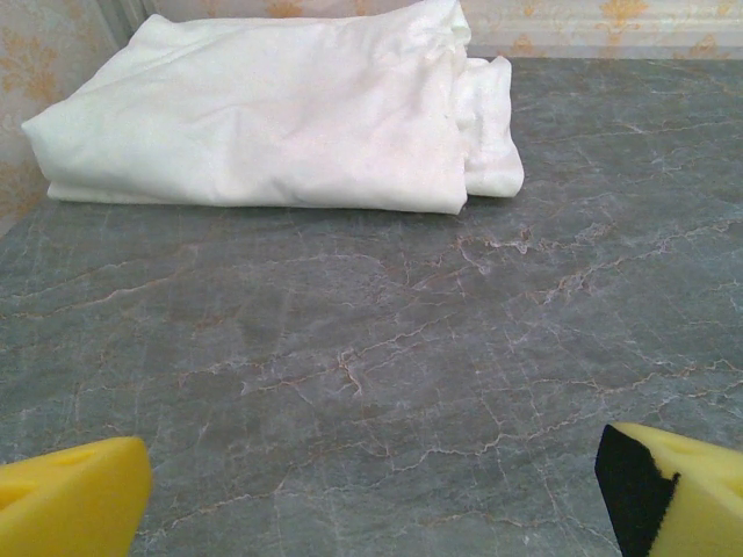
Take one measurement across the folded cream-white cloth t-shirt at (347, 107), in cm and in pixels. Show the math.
Real size ≈ 27.1 cm
Edge pixels: (50, 107), (510, 107)
Apparent size = 510 - 50 = 460 px
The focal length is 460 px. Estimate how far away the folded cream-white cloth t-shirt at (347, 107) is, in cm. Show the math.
Depth = focal length * real size / apparent size = 460 * 27.1 / 460 = 27.1 cm
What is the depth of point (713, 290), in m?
0.21
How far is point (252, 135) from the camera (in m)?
0.26
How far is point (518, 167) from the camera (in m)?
0.25
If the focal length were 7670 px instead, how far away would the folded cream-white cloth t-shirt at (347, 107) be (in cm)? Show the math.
Depth = focal length * real size / apparent size = 7670 * 27.1 / 460 = 451.9 cm
